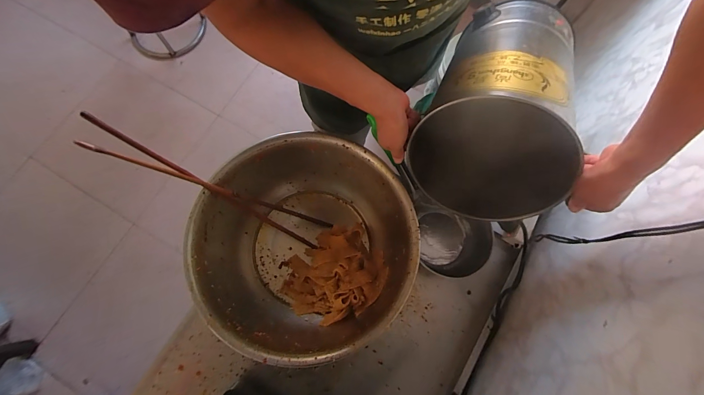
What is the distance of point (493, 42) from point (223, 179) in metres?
0.58

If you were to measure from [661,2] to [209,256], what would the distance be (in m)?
1.14

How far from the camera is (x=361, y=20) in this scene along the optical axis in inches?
15.60

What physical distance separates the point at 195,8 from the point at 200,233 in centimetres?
37.6

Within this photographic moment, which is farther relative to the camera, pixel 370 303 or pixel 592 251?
pixel 370 303

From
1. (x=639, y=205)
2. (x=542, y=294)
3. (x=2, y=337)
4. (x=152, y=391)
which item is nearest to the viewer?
(x=639, y=205)

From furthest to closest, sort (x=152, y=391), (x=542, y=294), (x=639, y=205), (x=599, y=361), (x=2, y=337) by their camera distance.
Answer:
(x=2, y=337) > (x=152, y=391) > (x=542, y=294) > (x=639, y=205) > (x=599, y=361)

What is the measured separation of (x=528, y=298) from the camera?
0.59m

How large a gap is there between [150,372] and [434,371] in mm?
585

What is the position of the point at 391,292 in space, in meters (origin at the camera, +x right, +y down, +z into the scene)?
(0.071, 0.171, 0.548)

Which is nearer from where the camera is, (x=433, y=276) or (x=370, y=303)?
(x=370, y=303)

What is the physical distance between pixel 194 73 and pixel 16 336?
1.31 metres

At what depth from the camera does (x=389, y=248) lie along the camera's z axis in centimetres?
62.0

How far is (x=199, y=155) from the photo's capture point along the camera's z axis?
1349 millimetres

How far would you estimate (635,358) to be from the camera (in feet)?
1.12

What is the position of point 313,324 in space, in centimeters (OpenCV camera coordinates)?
(-8.0, 26.1, 62.3)

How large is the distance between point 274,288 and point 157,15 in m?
0.54

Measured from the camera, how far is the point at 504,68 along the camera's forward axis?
1.496ft

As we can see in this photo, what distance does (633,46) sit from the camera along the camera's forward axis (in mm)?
727

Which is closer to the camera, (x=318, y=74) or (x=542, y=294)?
(x=318, y=74)

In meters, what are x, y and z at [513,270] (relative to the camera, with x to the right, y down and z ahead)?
(0.340, 0.153, 0.642)

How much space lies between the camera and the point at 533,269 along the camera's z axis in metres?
0.62

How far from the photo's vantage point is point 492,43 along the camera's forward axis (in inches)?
23.41
